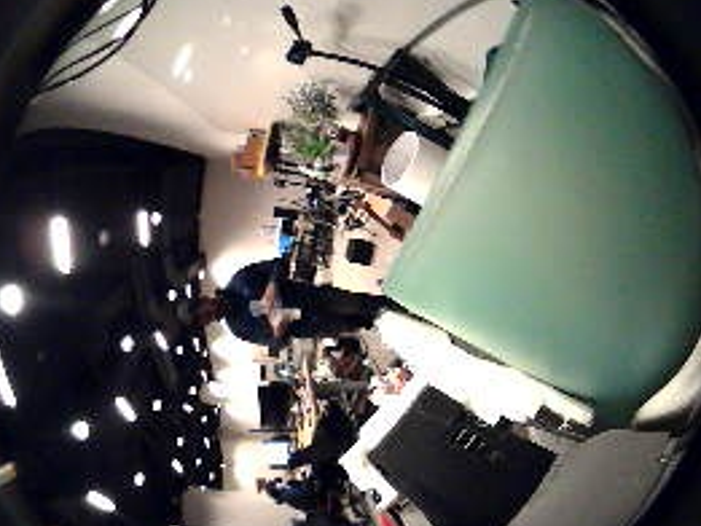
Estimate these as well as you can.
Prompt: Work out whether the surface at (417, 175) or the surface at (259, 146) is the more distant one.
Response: The surface at (259, 146).

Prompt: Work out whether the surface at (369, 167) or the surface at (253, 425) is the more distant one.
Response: The surface at (253, 425).

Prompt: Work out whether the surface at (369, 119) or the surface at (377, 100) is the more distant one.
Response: The surface at (369, 119).

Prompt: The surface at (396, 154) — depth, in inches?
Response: Approximately 41.1 inches.

